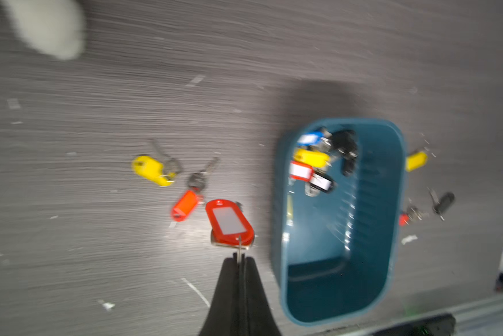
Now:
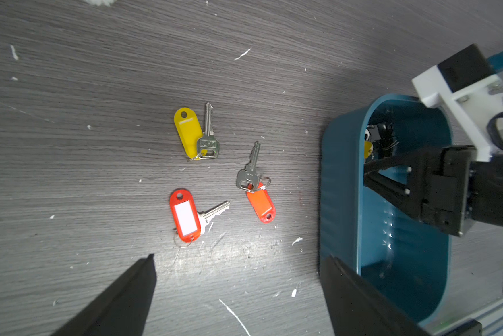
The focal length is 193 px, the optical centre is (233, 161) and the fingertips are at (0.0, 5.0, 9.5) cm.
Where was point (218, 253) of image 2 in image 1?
[180, 245]
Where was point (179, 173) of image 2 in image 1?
[144, 185]
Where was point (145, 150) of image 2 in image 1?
[116, 168]
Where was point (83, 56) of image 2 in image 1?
[62, 100]
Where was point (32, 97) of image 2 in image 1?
[30, 135]
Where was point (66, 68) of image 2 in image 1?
[51, 111]
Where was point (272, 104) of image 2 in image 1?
[226, 123]
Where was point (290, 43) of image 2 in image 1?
[244, 63]
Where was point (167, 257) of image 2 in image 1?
[139, 246]
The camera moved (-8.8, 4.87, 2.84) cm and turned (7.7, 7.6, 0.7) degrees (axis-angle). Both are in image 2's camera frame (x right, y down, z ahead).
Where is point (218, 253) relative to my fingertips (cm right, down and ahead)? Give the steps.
Same point in image 1: (180, 245)
Lens distortion: small
Without the rotation = (180, 245) rotated by (-7.7, -7.6, -0.7) degrees = (147, 284)
Shift in x = 147 - 218 = -71 px
Pixels from centre = 147 - 233 = -86 px
Depth = (focal length * move right - pixels from centre * move ahead) / shift = (193 * (-8.8) - (-86) * 2.84) / (-71) = (-1698.4 - (-244.24)) / (-71) = -1454.16 / (-71) = 20.5 cm
Right of the camera: about -1.6 cm
Down from the camera: about 9.2 cm
From the fingertips = (right, down, depth) - fingertips = (-1.6, 9.2, 20.5) - (0.0, 5.0, 9.5) = (-1.6, 4.2, 11.0) cm
Between the fingers? no
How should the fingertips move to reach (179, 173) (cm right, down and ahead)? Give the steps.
Same point in image 1: (144, 185)
Lens distortion: small
Without the rotation = (144, 185) rotated by (-7.7, -7.6, -0.7) degrees = (108, 216)
Shift in x = 108 - 179 = -71 px
Pixels from centre = 108 - 233 = -125 px
Depth = (focal length * move right - pixels from centre * move ahead) / shift = (193 * (-8.8) - (-125) * 2.84) / (-71) = (-1698.4 - (-355)) / (-71) = -1343.4 / (-71) = 18.9 cm
Right of the camera = (x - centre x) * depth / focal length = (179 - 233) * 18.9 / 193 = -5.3 cm
Down from the camera = (y - centre y) * depth / focal length = (173 - 161) * 18.9 / 193 = 1.2 cm
From the fingertips = (right, down, depth) - fingertips = (-5.3, 1.2, 18.9) - (0.0, 5.0, 9.5) = (-5.3, -3.8, 9.4) cm
Between the fingers? no
